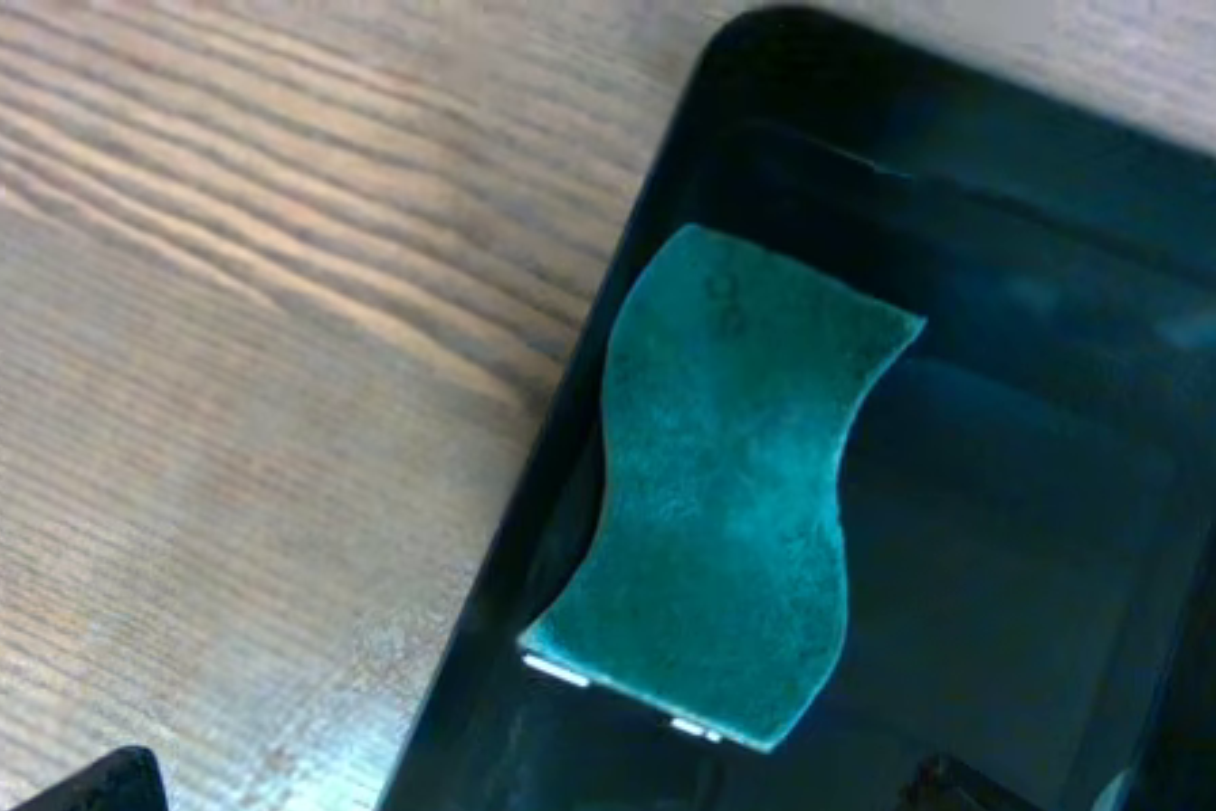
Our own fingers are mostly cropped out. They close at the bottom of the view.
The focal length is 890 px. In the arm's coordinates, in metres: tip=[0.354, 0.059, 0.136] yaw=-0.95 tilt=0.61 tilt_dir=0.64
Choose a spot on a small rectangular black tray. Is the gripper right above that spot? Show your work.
Small rectangular black tray: pixel (1119, 465)
Going straight down, the gripper lands at: (533, 694)
Error right in the picture ~ 0.160 m
Error up in the picture ~ 0.062 m
Picture right, in the arm's axes = (cos(yaw), sin(yaw)) = (cos(-0.95), sin(-0.95)) = (0.582, -0.813)
Picture up, in the arm's axes = (-sin(yaw), cos(yaw)) = (0.813, 0.582)
Move = error right * picture right + error up * picture up = 0.160 * (0.582, -0.813) + 0.062 * (0.813, 0.582) = (0.144, -0.094) m
Target = tip + move = (0.354, 0.059) + (0.144, -0.094) = (0.498, -0.035) m
Distance to move = sqrt(0.144**2 + (-0.094)**2) = 0.172 m
Lined up (within 0.02 m)? 0.172 >= 0.02, so no
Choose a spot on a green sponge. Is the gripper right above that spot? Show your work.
Green sponge: pixel (698, 611)
Going straight down, the gripper lands at: (533, 694)
Error right in the picture ~ 0.039 m
Error up in the picture ~ 0.021 m
Picture right, in the arm's axes = (cos(yaw), sin(yaw)) = (cos(-0.95), sin(-0.95)) = (0.582, -0.813)
Picture up, in the arm's axes = (-sin(yaw), cos(yaw)) = (0.813, 0.582)
Move = error right * picture right + error up * picture up = 0.039 * (0.582, -0.813) + 0.021 * (0.813, 0.582) = (0.040, -0.019) m
Target = tip + move = (0.354, 0.059) + (0.040, -0.019) = (0.394, 0.040) m
Distance to move = sqrt(0.040**2 + (-0.019)**2) = 0.044 m
Lined up (within 0.02 m)? 0.044 >= 0.02, so no
